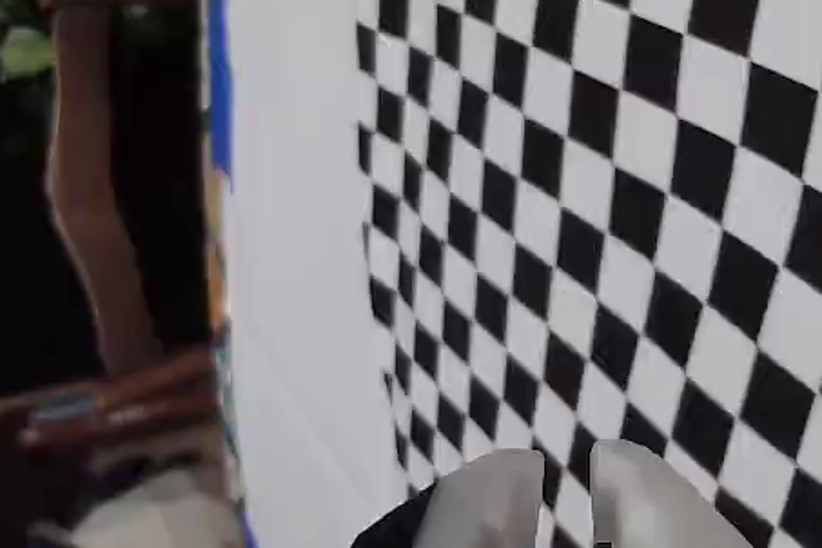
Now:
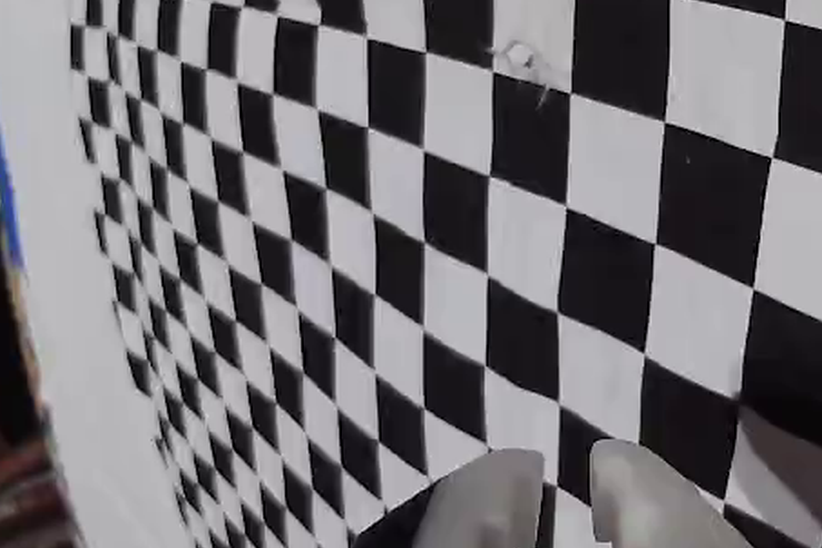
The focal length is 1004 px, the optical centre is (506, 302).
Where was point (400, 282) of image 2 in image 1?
[817, 261]
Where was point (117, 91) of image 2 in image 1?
[423, 1]
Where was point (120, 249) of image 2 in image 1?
[390, 170]
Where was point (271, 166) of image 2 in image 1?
[658, 112]
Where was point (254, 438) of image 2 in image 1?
[546, 393]
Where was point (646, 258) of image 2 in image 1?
out of view
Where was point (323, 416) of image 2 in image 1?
[661, 384]
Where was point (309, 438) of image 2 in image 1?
[632, 403]
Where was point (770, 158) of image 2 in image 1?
out of view
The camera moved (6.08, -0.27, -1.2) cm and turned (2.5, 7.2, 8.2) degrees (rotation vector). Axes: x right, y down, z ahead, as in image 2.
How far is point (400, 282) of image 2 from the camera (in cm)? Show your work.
In image 1: (817, 261)
Lens distortion: too large to triangulate
Estimated depth: about 21.6 cm
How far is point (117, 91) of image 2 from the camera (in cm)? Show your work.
In image 1: (423, 1)
Lens distortion: too large to triangulate
Estimated depth: about 32.8 cm
